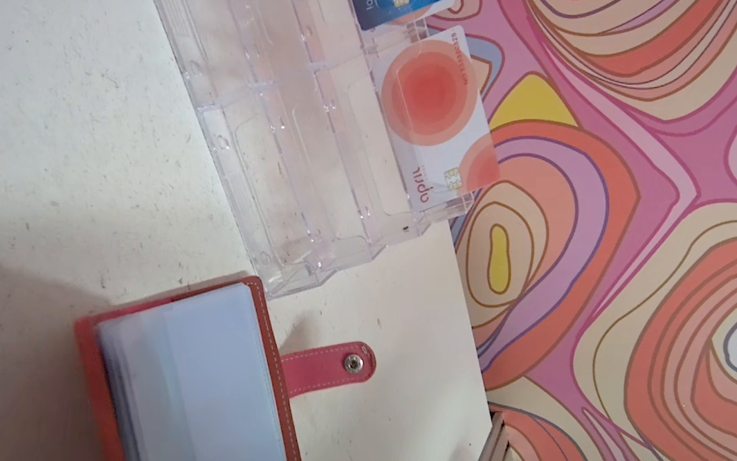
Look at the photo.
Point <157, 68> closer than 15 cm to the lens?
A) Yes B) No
B
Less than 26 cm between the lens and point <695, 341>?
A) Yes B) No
B
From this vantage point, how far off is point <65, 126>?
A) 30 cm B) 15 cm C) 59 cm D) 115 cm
B
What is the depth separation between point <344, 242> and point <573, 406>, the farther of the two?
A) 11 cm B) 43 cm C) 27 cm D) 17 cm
B
